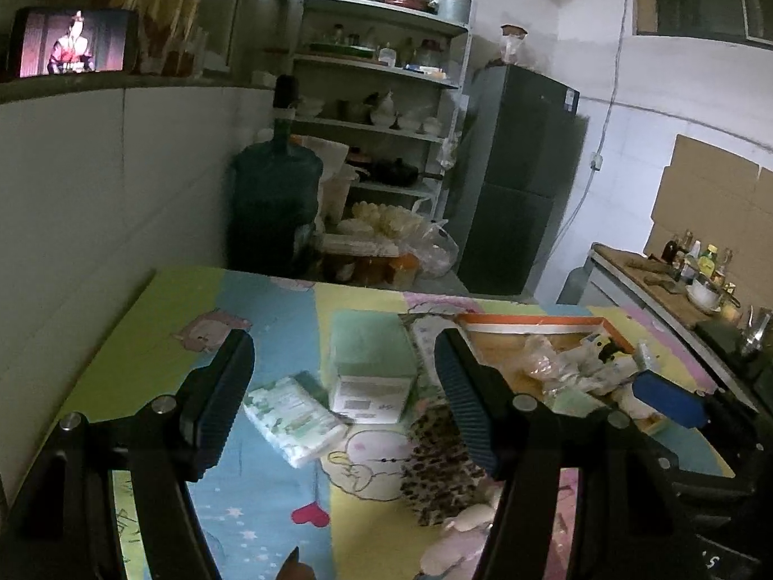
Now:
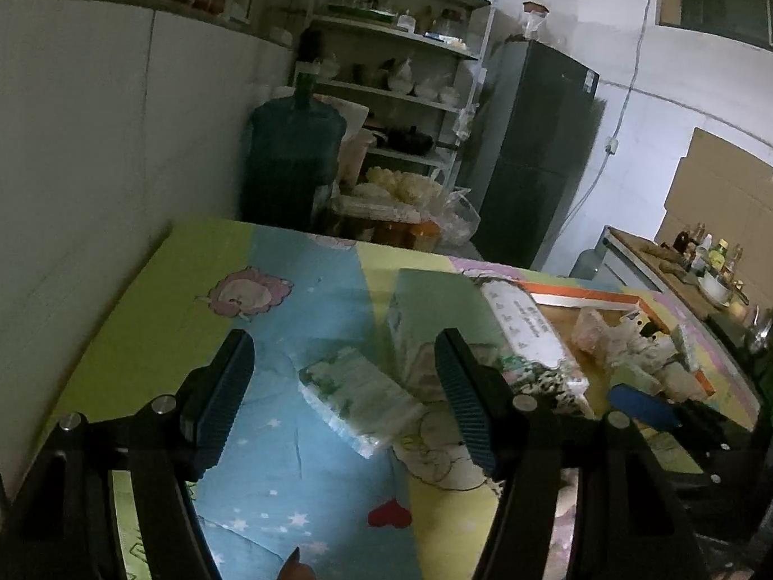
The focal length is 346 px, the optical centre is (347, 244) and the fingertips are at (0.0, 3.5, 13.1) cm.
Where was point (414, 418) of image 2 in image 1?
[335, 436]
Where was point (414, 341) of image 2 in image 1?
[338, 372]
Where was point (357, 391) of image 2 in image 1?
[287, 412]
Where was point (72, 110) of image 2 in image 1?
[60, 185]
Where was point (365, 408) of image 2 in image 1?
[292, 426]
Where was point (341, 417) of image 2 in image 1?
[273, 433]
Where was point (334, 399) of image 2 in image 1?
[268, 418]
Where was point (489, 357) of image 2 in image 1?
[407, 386]
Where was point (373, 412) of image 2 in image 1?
[298, 430]
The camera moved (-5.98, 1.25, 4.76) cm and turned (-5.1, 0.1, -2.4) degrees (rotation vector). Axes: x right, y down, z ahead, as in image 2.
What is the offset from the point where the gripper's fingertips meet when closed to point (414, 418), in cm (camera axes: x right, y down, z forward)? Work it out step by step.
In image 1: (335, 436)
Lens distortion: too large to triangulate
Depth by eye ≈ 20.7 cm
Right of the camera ≈ 4.5 cm
Down from the camera ≈ 11.6 cm
From the fingertips = (right, down, depth) − fingertips = (4.5, 11.6, 20.7) − (0.0, 3.5, 13.1) = (4.5, 8.1, 7.6) cm
Would closing now pinch that exact spot? no
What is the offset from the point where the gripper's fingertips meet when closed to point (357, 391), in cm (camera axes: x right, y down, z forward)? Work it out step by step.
In image 1: (287, 412)
Lens distortion: too large to triangulate
Depth by eye ≈ 21.3 cm
Right of the camera ≈ 0.7 cm
Down from the camera ≈ 9.7 cm
From the fingertips = (right, down, depth) − fingertips = (0.7, 9.7, 21.3) − (0.0, 3.5, 13.1) = (0.7, 6.2, 8.2) cm
Would closing now pinch that exact spot? no
